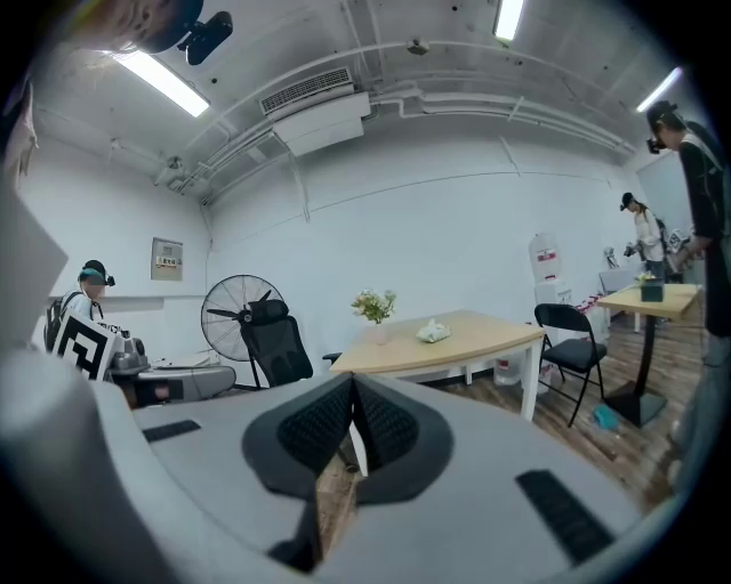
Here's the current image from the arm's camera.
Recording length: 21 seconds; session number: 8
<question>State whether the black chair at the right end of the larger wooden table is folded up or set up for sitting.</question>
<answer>The black chair is unfolded and set up for sitting.</answer>
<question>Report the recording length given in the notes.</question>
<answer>The recording length is 21 seconds.</answer>
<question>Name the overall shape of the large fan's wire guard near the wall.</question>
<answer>Round, like a disc</answer>
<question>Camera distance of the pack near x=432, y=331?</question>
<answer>About 2.6 feet.</answer>
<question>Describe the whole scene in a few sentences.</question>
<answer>This is a fisheye view of a white-walled room with a wood-look floor, exposed ceiling pipes and bright strip lights. A light wooden table with flowers and a small pack on it stands in the middle, near a large fan and some black chairs. People wearing caps and head-mounted gear are working at the left and right sides, and a grey and black gripper fills the foreground.</answer>
